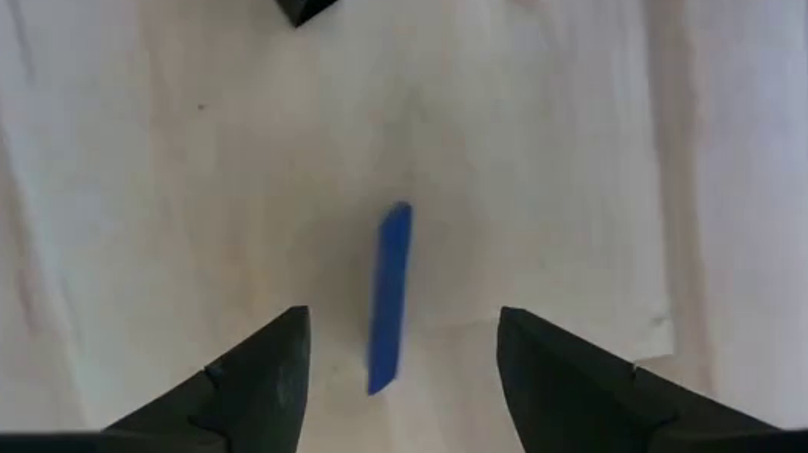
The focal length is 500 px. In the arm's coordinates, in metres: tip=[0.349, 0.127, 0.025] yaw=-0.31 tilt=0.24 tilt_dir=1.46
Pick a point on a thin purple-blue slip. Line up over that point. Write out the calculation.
Thin purple-blue slip: at (396, 222)
Spot straight below the gripper: (407, 297)
Gap right in the image ≈ -0.003 m
Gap up in the image ≈ 0.021 m
Image right, in the arm's axes = (cos(yaw), sin(yaw)) = (cos(-0.31), sin(-0.31)) = (0.952, -0.305)
Image up, in the arm's axes = (-sin(yaw), cos(yaw)) = (0.305, 0.952)
Move = gap right · image right + gap up · image up = -0.003 · (0.952, -0.305) + 0.021 · (0.305, 0.952) = (0.004, 0.021) m
New position = tip + move = (0.349, 0.127) + (0.004, 0.021) = (0.353, 0.148) m
Distance to move = √(0.004² + 0.021²) = 0.021 m
Lined up before moving (within 0.02 m)? 0.021 ≥ 0.02, so no
